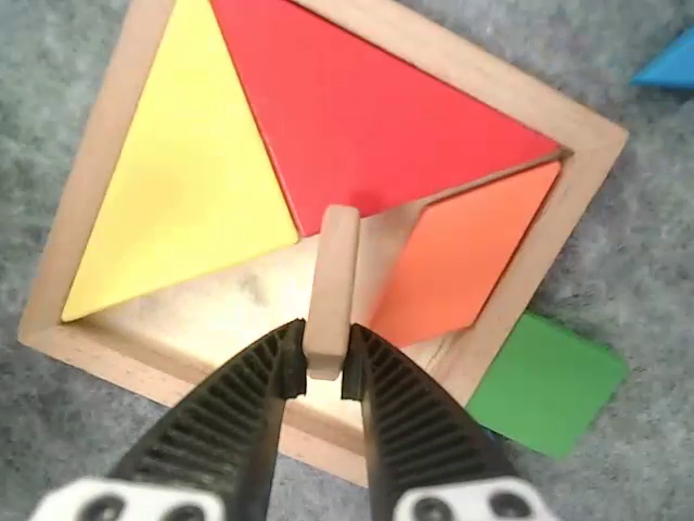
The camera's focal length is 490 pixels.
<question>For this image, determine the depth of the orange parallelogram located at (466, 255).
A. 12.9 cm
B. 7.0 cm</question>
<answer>A</answer>
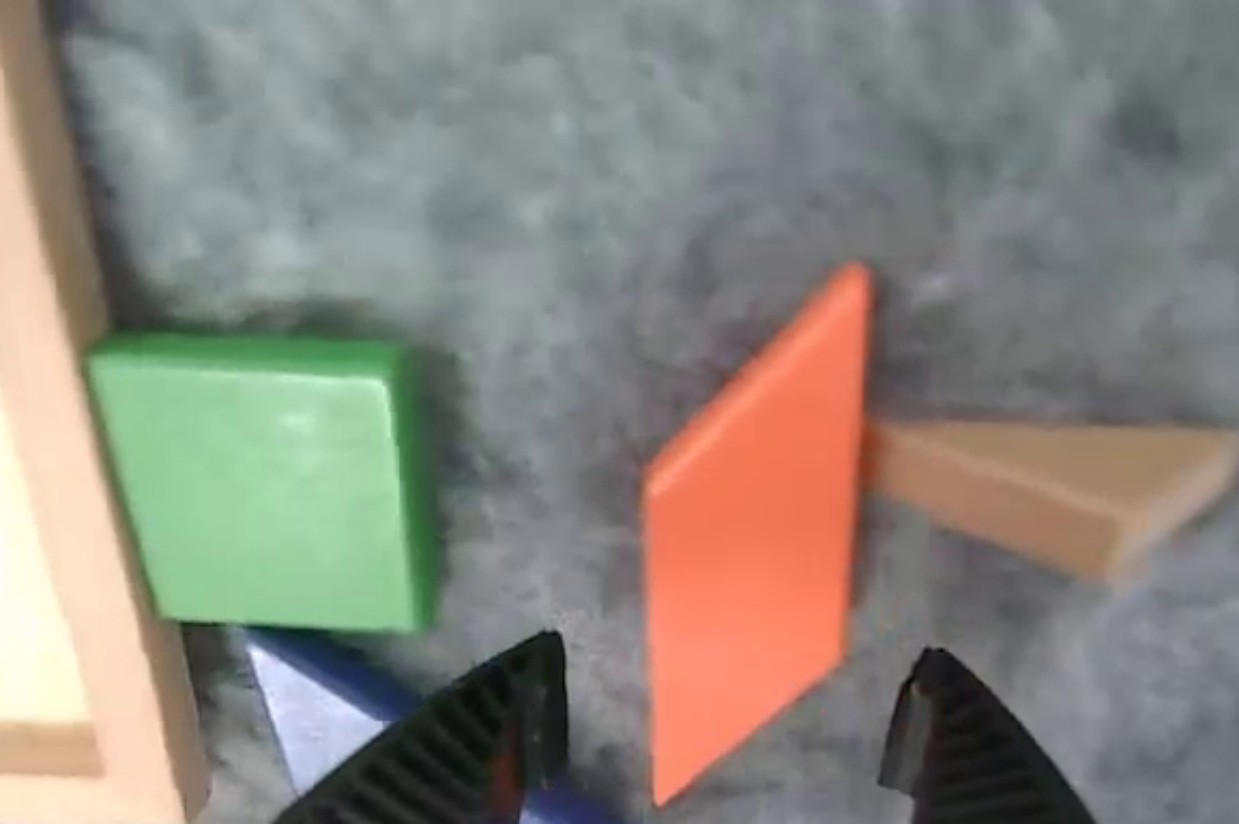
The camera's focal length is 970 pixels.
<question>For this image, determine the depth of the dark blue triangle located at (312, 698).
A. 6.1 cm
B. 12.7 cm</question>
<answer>B</answer>
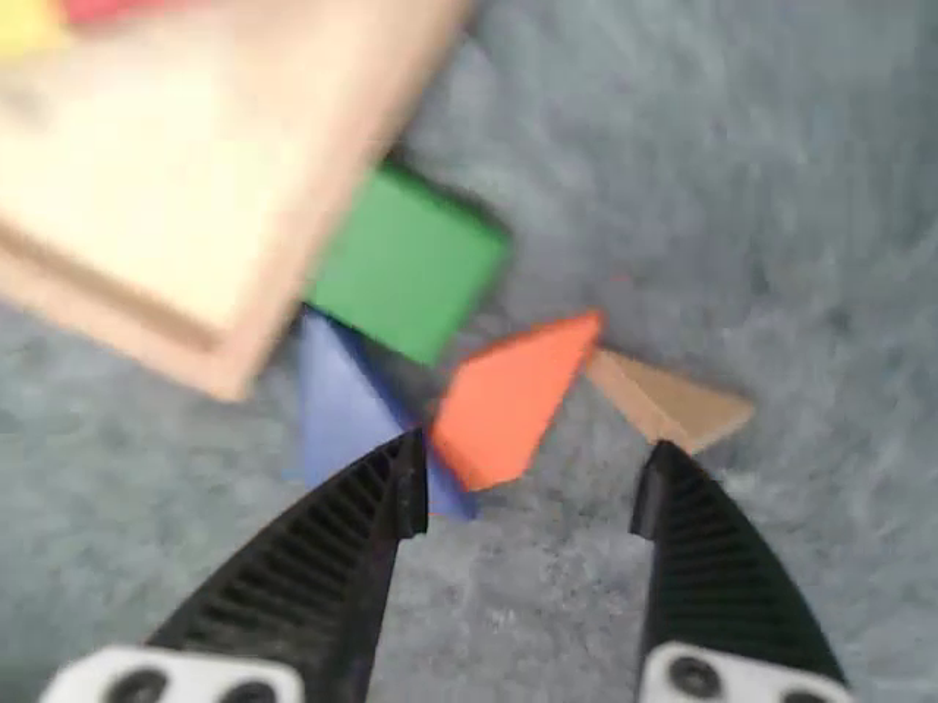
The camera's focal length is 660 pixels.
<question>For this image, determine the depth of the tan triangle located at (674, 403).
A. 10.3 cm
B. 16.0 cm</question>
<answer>B</answer>
